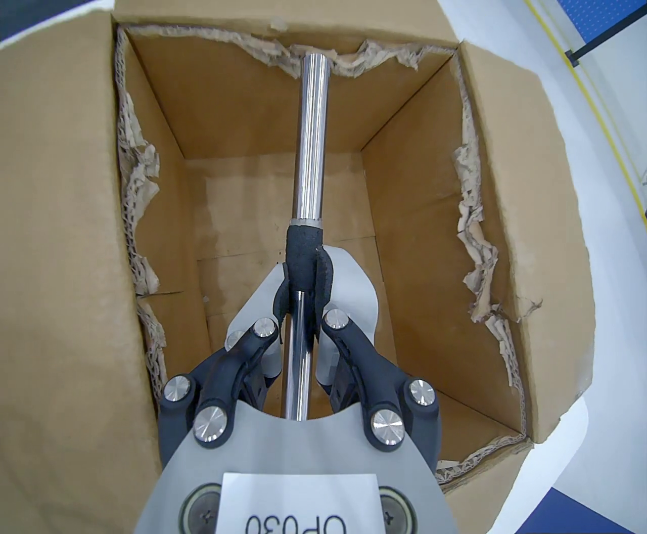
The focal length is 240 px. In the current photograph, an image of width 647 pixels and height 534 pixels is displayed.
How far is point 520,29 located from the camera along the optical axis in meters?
1.411

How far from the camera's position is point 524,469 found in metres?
0.362

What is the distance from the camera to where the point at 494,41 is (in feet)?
4.325

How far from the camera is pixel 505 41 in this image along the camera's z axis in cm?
134.9

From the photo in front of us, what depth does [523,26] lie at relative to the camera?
142.6cm

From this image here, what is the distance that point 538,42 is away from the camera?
1453 mm

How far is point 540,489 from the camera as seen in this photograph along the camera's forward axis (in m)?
0.369
